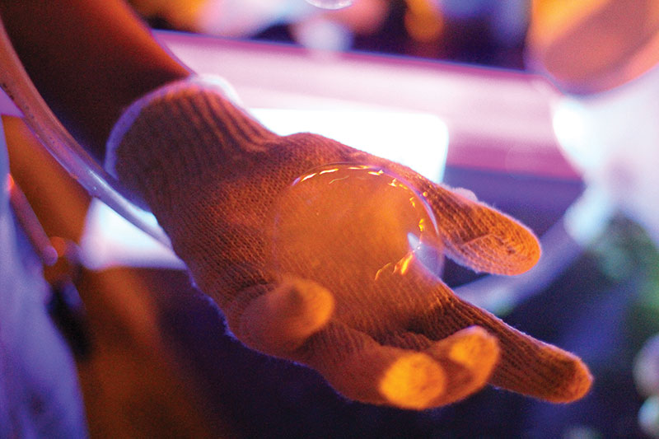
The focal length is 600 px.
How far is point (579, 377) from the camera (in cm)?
19.7
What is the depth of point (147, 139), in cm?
28.6
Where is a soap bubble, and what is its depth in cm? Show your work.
Position in the image: (355, 231)
Opposite edges: (274, 217), (439, 246)
Apparent size = sqrt((439 - 274)^2 + (246 - 217)^2) = 168 px
Real size: about 6.8 cm
Distance from the camera = focal length * real size / apparent size = 600 * 6.8 / 168 = 24.3 cm
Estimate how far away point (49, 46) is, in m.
0.310
